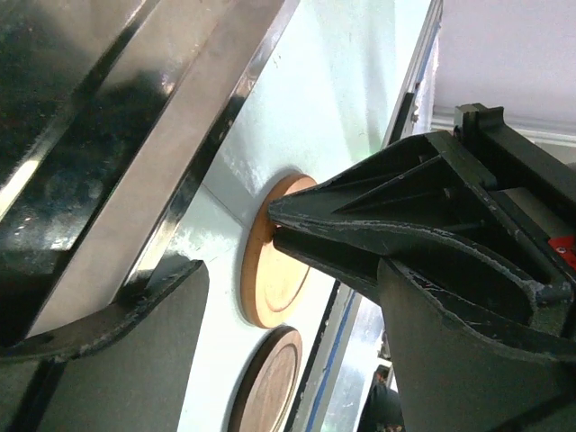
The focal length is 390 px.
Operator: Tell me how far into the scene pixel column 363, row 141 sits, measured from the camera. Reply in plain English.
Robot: 34.1 cm or so.
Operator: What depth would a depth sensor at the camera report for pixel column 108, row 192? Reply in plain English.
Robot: Maybe 10.5 cm.
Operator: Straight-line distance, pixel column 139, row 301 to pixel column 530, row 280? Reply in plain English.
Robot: Looks like 10.2 cm.
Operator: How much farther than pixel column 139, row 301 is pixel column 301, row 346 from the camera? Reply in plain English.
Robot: My estimate is 18.3 cm.
